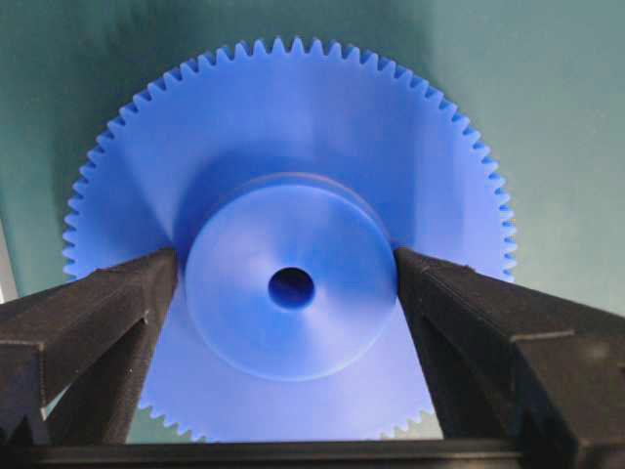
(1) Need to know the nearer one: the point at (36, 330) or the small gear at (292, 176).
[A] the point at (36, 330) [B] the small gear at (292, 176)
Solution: [A]
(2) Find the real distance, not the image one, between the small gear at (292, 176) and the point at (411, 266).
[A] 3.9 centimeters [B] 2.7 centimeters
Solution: [A]
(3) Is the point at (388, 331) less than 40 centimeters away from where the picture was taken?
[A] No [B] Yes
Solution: [B]
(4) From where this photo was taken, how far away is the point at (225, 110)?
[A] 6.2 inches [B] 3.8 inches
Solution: [A]
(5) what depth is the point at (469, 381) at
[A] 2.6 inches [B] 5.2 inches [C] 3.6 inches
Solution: [B]
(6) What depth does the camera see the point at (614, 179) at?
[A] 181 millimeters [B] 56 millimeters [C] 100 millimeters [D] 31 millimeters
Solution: [A]
